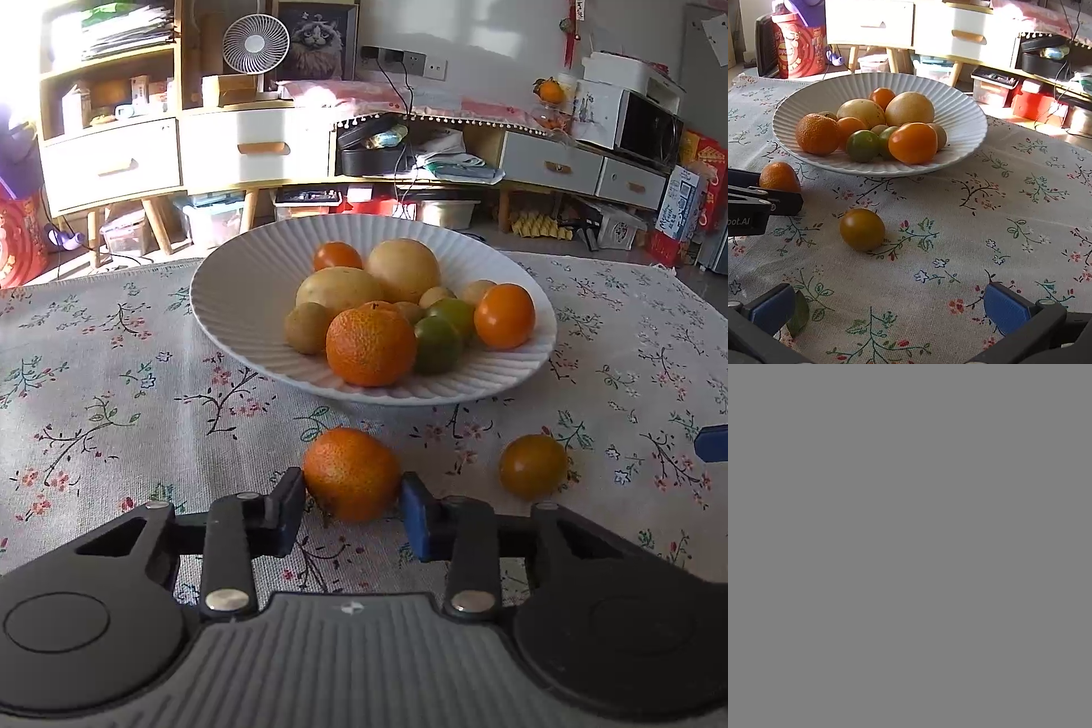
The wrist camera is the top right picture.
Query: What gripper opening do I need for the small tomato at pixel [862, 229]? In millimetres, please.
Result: 31 mm.
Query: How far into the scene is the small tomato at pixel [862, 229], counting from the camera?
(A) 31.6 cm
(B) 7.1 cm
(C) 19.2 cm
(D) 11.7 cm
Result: C
